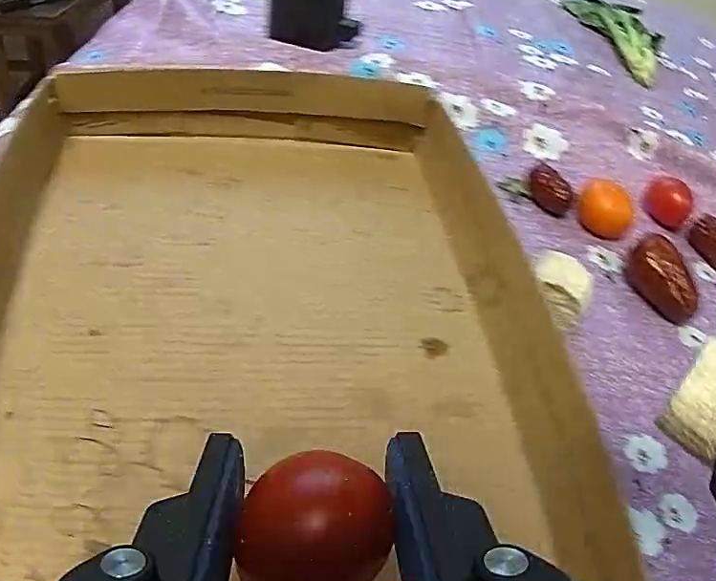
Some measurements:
Q: Can you tell how far the red tomato at pixel x=314, y=532 is from the camera in inches? No need to be exact. Digits only.
A: 4
Q: Would you say the surface at x=460, y=85 is behind the cardboard tray at pixel x=524, y=287, depth-wise, from the camera's view? Answer yes or no.
A: yes
Q: Which is farther from the spot the photo was taken from, the surface at x=488, y=358 or the surface at x=515, y=60?
A: surface at x=515, y=60
Q: 7 inches — is the surface at x=535, y=67 closer than that to the camera? Answer yes or no.
A: no
Q: Check which of the surface at x=693, y=106 and the surface at x=604, y=167 is farther from the camera.
A: surface at x=693, y=106
Q: What's the camera's distance to the surface at x=506, y=492 in inches? No need to be exact. Digits only.
A: 8
